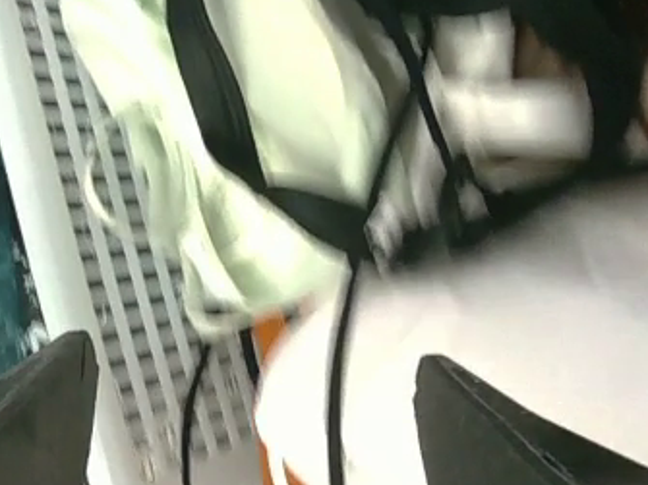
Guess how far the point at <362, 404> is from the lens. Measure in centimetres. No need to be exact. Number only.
22
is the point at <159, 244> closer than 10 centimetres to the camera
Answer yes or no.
No.
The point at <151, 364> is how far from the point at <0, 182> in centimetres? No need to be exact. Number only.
18
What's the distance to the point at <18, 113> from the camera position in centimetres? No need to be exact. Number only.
28
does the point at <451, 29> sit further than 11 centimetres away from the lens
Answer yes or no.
Yes.
